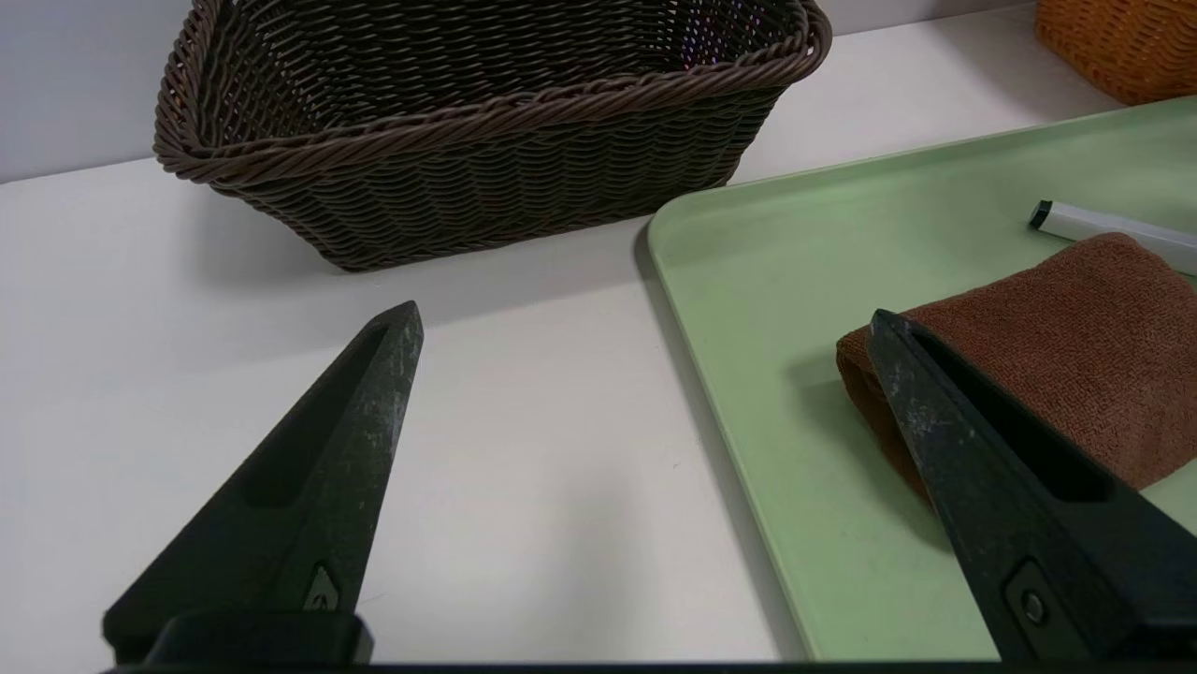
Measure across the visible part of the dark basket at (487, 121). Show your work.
Physical size: about 27.1 cm
Opposite edges: (154, 136), (756, 136)
Apparent size = 756 - 154 = 602 px
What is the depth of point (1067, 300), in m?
0.210
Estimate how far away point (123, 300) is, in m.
0.337
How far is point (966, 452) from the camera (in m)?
0.087
